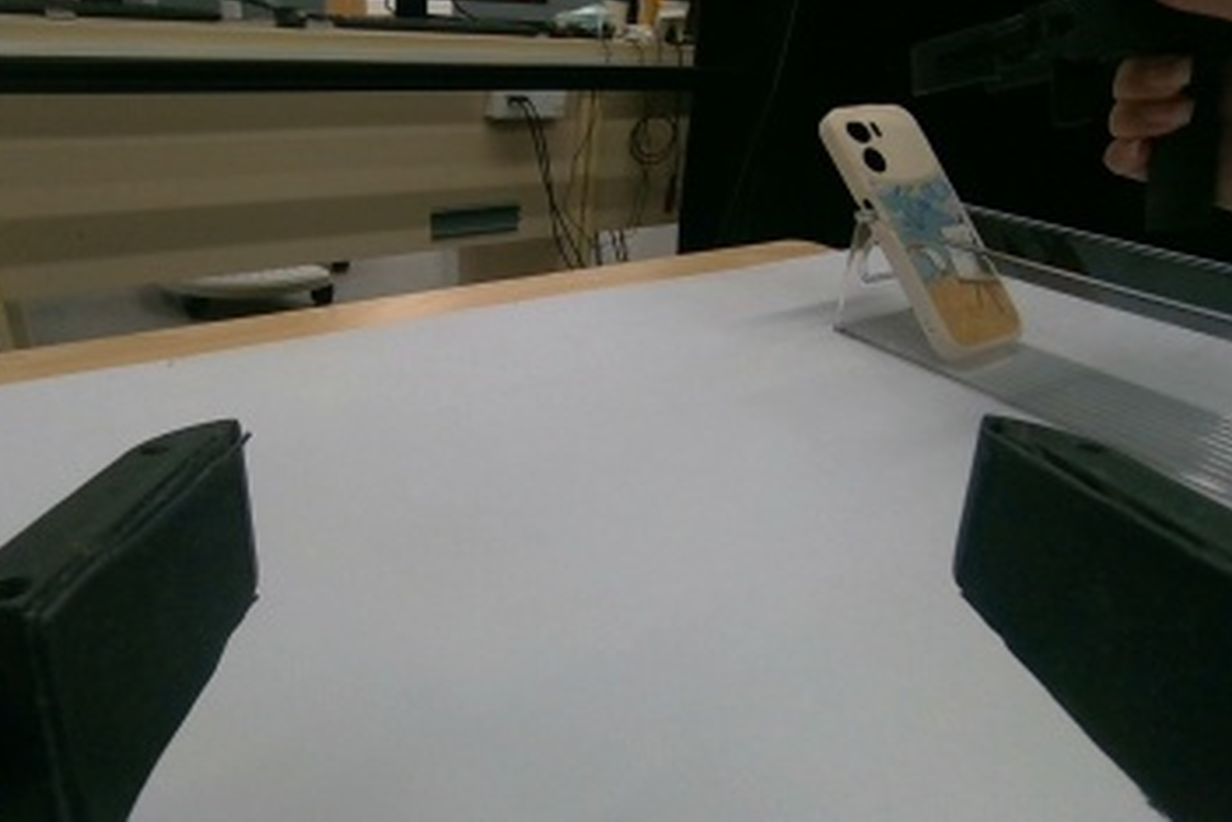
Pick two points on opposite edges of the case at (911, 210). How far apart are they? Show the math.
Real size ≈ 16.4 cm
Endpoints: (858, 109), (986, 350)
Apparent size = sqrt((986 - 858)^2 + (350 - 109)^2) = 273 px
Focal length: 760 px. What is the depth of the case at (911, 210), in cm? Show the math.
Distance = focal length * real size / apparent size = 760 * 16.4 / 273 = 45.7 cm
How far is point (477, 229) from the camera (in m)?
1.653
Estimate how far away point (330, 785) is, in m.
0.182
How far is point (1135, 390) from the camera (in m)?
0.407
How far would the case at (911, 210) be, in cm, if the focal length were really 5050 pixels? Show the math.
Distance = focal length * real size / apparent size = 5050 * 16.4 / 273 = 303.4 cm
